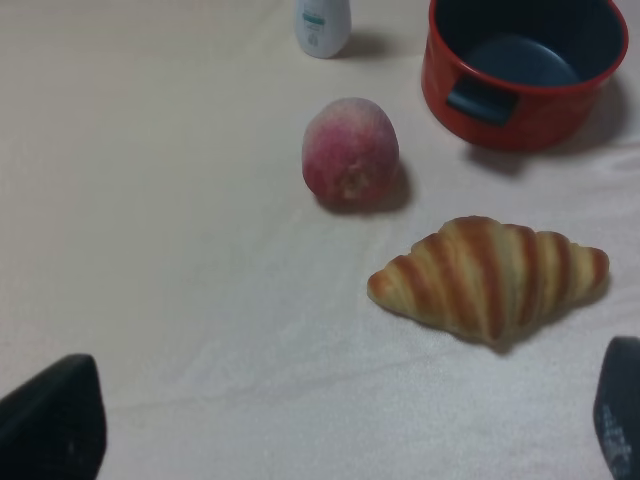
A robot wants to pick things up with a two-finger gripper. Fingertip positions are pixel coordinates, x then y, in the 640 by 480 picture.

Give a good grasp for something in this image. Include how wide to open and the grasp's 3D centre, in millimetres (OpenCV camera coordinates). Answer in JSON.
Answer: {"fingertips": [[287, 146], [412, 157]], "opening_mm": 87, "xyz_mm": [21, -59, 421]}

